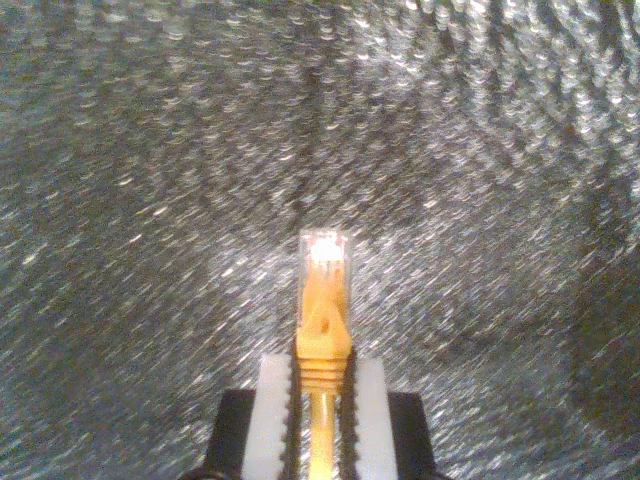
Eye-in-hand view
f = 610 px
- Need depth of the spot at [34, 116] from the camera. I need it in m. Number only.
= 0.241
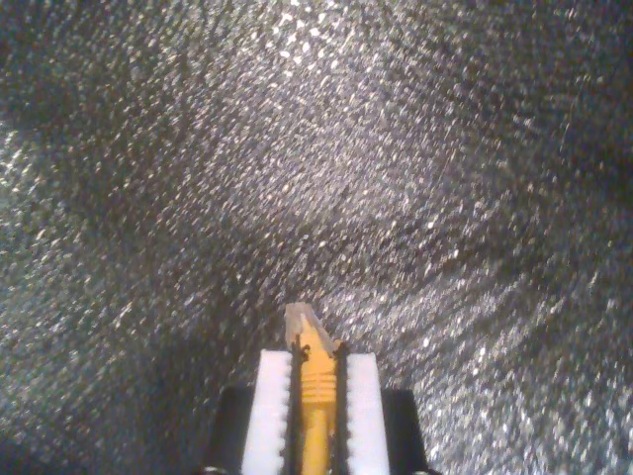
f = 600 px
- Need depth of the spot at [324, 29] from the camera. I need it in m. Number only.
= 0.323
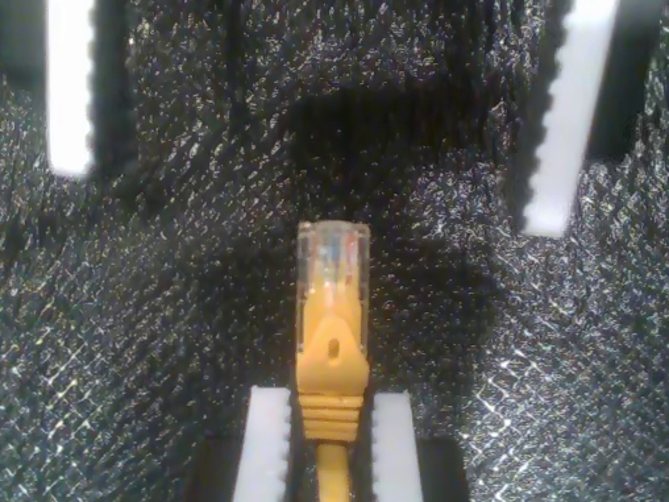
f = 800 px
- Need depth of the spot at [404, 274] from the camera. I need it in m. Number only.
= 0.364
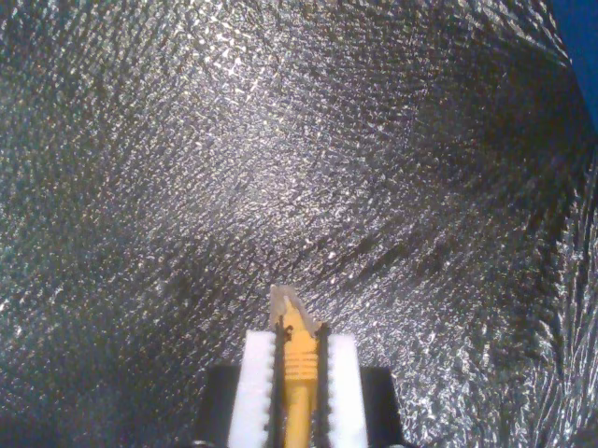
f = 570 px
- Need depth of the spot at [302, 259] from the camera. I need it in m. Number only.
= 0.363
